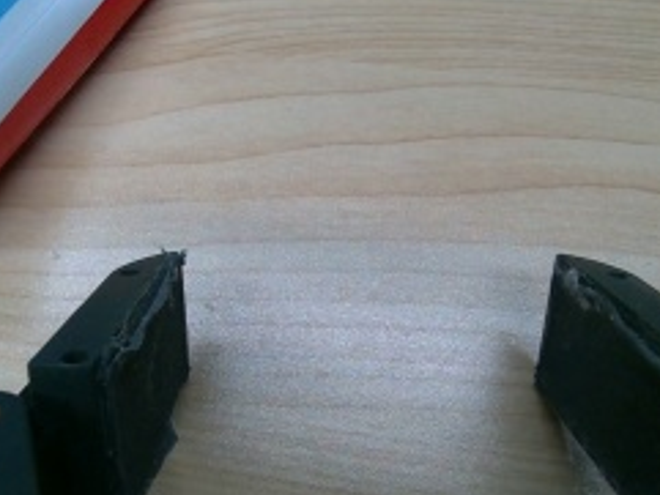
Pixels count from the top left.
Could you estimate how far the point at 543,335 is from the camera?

94 mm.

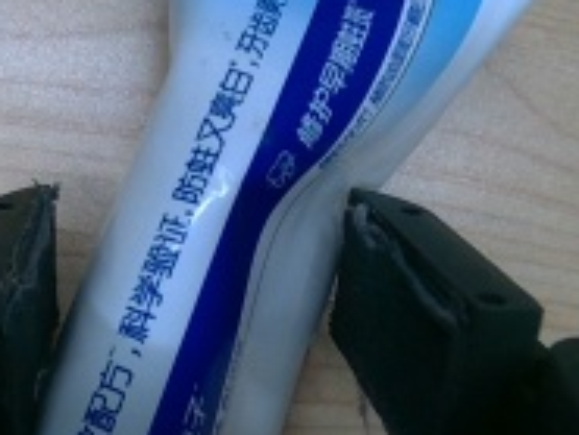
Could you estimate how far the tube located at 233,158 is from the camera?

79 mm.

